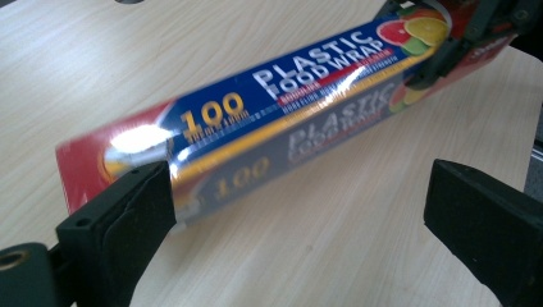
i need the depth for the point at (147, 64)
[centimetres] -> 30.9 centimetres.
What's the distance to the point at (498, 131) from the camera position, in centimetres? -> 31.3 centimetres.
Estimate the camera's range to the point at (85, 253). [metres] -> 0.058 metres.
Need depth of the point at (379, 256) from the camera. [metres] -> 0.232 metres.
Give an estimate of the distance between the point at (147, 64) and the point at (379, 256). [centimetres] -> 30.4 centimetres.
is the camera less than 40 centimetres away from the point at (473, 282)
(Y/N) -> Y.
